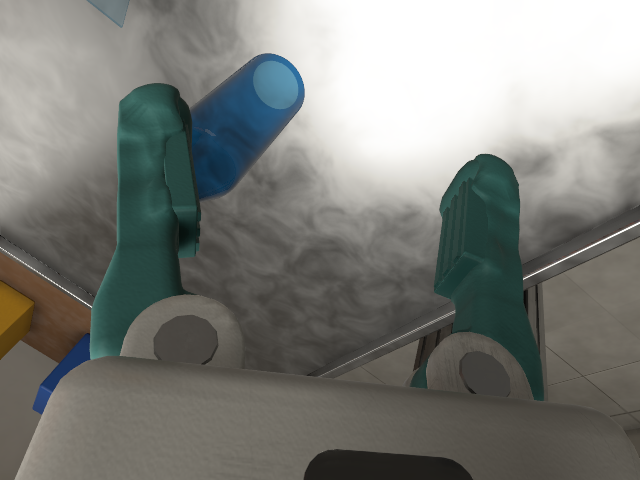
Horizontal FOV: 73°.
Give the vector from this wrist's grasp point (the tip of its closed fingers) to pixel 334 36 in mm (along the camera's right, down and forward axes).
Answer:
(12, -172, 293)

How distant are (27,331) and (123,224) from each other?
167.7cm

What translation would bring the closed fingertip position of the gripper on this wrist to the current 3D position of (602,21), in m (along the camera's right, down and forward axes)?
(0.221, -0.148, 0.217)

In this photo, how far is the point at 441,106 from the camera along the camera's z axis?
0.423m

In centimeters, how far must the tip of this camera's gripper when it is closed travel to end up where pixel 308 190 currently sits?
43.0

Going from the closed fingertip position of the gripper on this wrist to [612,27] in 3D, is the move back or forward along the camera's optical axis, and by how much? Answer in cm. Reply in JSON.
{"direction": "forward", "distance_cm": 21.8}

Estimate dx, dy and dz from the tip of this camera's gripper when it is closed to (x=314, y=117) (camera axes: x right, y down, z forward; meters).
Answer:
(-0.008, -0.112, 0.357)

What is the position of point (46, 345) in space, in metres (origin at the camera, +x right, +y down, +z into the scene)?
(-0.959, 0.370, 1.504)

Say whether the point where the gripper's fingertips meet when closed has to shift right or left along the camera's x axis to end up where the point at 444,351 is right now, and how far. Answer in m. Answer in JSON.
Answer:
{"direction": "right", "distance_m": 0.020}

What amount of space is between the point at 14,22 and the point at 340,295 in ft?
1.830

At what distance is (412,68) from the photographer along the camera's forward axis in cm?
40.9

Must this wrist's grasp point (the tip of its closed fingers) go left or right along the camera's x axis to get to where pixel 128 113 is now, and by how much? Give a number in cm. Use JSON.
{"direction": "left", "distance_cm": 4.5}

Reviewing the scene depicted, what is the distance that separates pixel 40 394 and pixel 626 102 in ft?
4.800

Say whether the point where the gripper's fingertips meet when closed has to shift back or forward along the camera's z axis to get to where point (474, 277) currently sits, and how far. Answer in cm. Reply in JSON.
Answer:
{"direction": "back", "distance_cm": 2.5}

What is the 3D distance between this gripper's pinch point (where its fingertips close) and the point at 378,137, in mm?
363

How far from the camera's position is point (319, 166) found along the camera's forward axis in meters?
0.519

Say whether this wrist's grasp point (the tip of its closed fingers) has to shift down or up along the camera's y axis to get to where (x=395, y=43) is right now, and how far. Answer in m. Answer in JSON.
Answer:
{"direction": "up", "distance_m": 0.158}

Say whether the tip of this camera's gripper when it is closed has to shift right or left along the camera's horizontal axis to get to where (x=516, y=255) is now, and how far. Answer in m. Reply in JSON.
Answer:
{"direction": "right", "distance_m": 0.044}

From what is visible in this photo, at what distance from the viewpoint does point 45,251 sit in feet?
2.911

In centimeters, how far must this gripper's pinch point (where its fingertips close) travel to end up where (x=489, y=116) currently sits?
34.8
